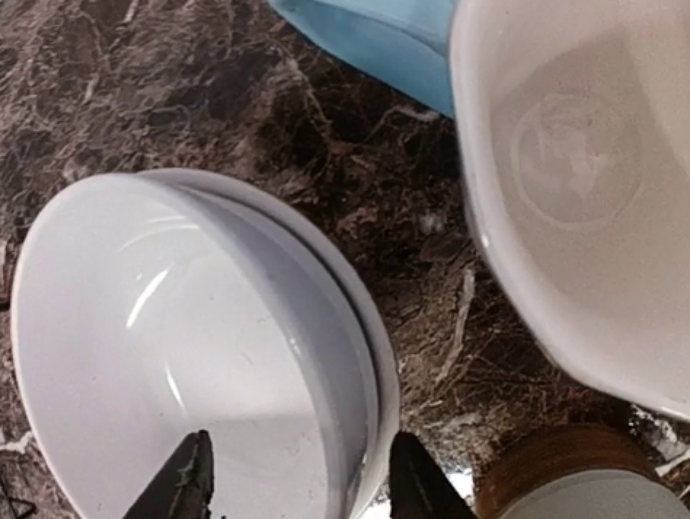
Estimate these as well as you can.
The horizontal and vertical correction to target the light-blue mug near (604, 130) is 9.5cm right and 5.0cm up.
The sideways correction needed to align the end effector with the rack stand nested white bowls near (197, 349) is 3.0cm left.
